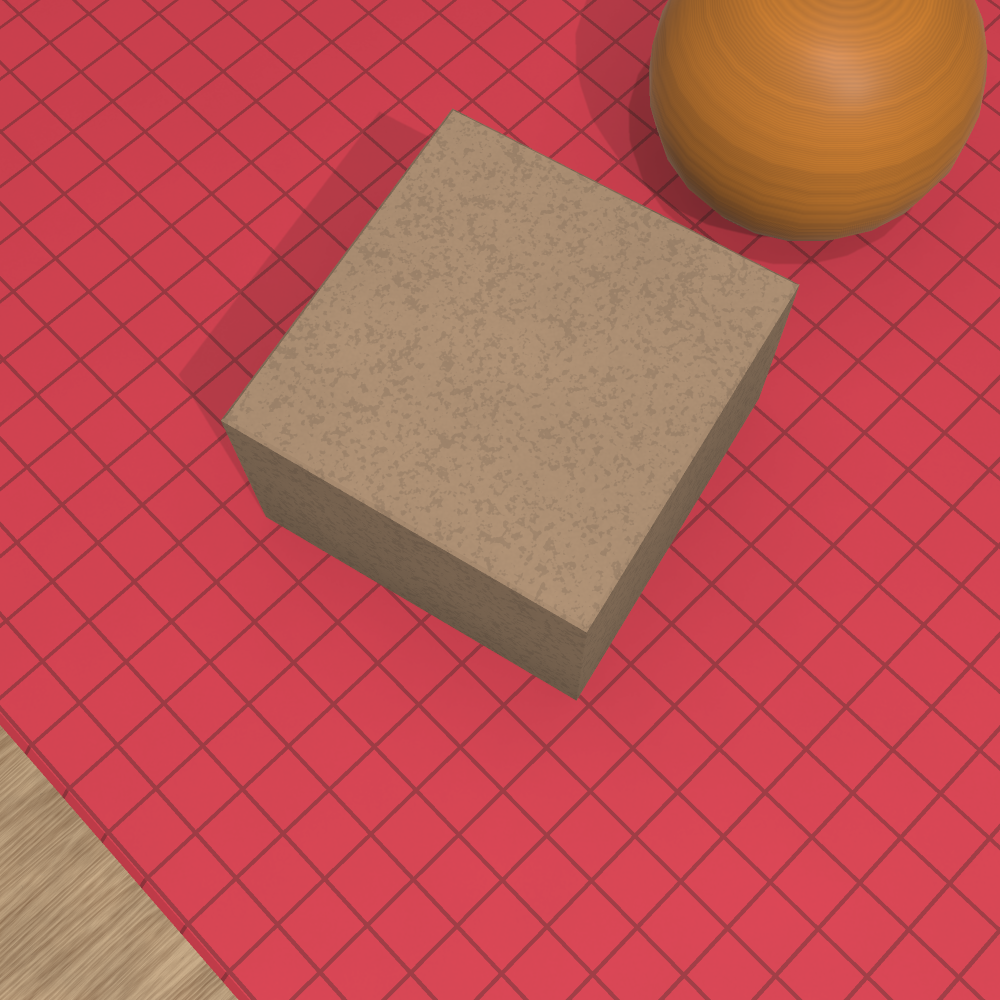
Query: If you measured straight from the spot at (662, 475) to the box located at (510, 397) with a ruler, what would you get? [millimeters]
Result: 36 mm
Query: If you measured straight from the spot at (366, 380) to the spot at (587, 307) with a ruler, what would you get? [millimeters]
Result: 50 mm
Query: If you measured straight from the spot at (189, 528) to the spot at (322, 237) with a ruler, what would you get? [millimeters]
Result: 88 mm
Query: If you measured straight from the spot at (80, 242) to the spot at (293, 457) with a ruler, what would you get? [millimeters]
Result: 128 mm
